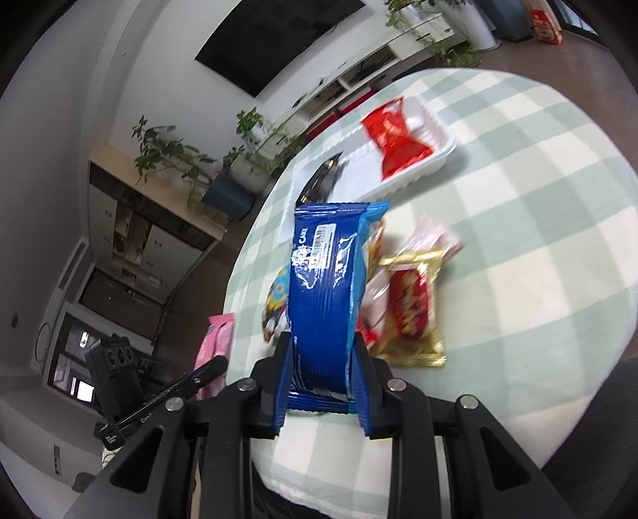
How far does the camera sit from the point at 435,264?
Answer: 16.2 centimetres
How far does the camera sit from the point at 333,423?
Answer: 18.2 centimetres
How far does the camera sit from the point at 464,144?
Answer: 20.8 centimetres
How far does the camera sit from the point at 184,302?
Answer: 323.1 centimetres
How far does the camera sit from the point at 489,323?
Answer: 13.2 centimetres
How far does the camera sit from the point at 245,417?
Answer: 6.2 centimetres
